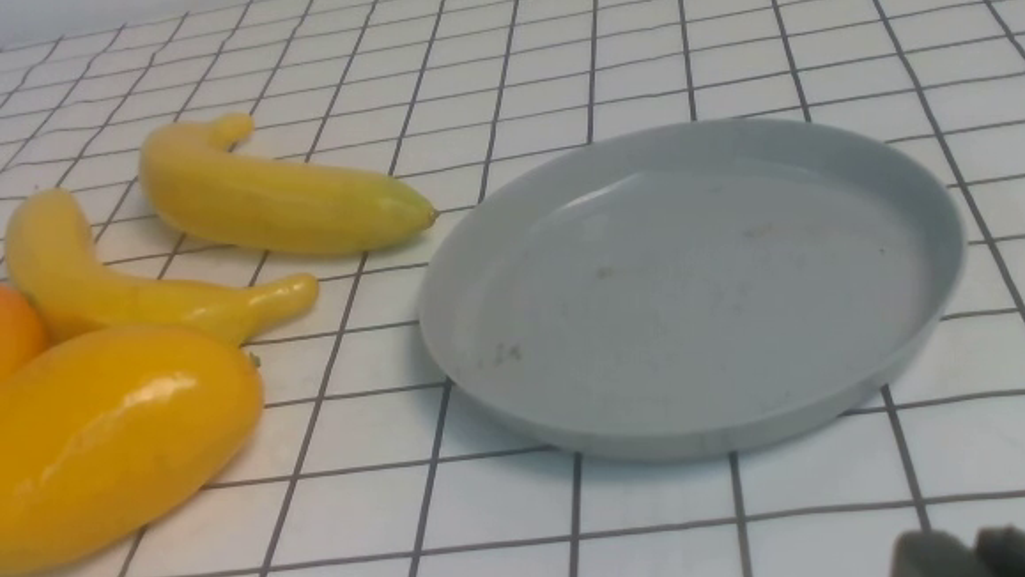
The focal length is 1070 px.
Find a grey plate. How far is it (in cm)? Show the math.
Location: (689, 287)
Edges: (424, 337), (963, 243)
Size in pixels = sqrt((963 - 424)^2 + (337 - 243)^2) = 547 px
True size ≈ 18.3 cm
Distance from the camera = focal length * true size / size in pixels = 1070 * 18.3 / 547 = 35.8 cm
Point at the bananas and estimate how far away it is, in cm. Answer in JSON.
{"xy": [277, 197], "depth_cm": 44.7}
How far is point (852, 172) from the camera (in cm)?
41.2
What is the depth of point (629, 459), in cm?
32.5
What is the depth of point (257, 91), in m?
0.620
